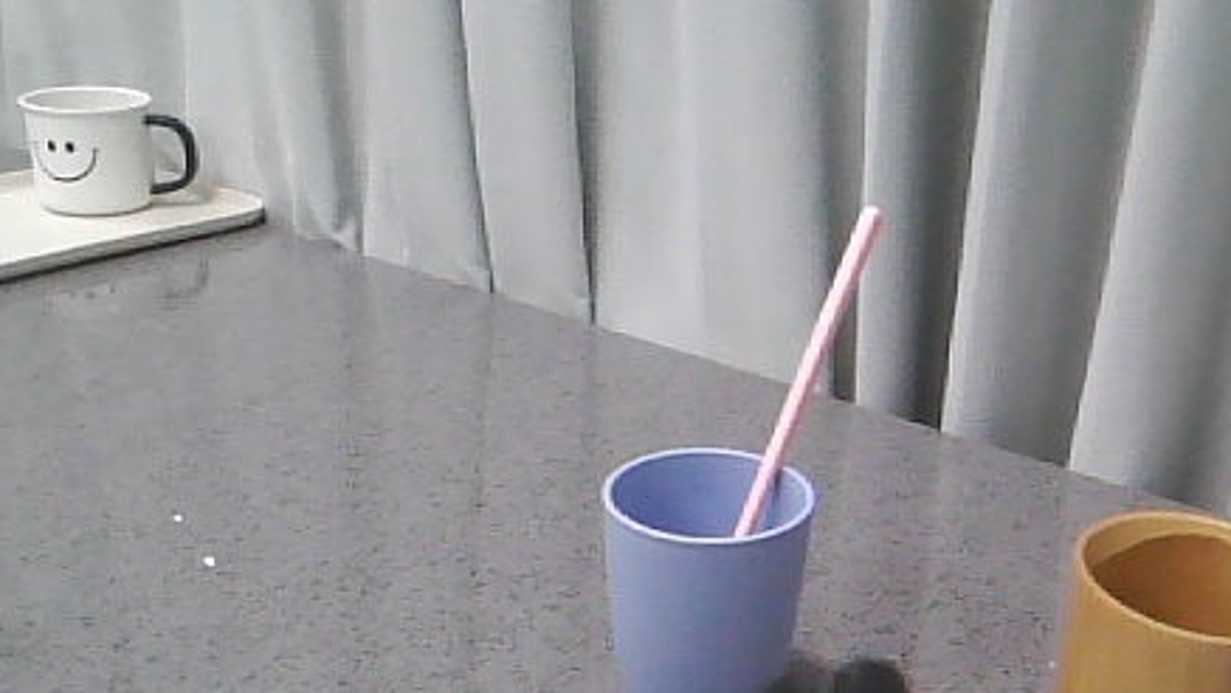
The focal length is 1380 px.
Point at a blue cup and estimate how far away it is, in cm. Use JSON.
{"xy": [705, 595], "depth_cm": 49.1}
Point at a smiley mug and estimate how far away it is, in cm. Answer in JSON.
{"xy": [85, 130], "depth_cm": 108.8}
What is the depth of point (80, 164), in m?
1.095
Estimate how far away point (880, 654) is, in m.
0.614
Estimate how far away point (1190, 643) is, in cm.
39.7
